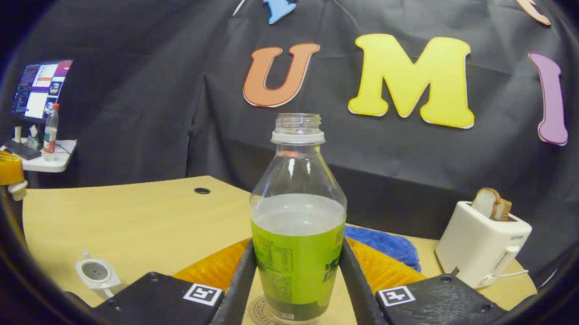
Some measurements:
**Question:** how far is the table at [145, 222] from the point at [232, 303] in real life
Answer in millimetres.
**Answer:** ~418 mm

**Question:** how far is the point at [435, 170] from the point at [443, 111] in real life
Answer in millimetres.
**Answer:** ~164 mm

**Question:** how far is the point at [180, 106] from the point at [267, 92] in real life
Answer in millimetres.
**Answer:** ~469 mm

**Question:** how far is the point at [309, 58] from the point at [347, 30] in real life
Answer in millimetres.
**Answer:** ~184 mm

**Question:** Depth to the table at [145, 222], please. Answer in millimetres.
**Answer:** I'd estimate 360 mm.

**Question:** From the camera, how far is the point at [347, 30]? Answer in millimetres.
**Answer:** About 572 mm.

**Question:** Camera distance of the point at [435, 170]? Answer in millimetres.
**Answer:** About 414 mm from the camera.

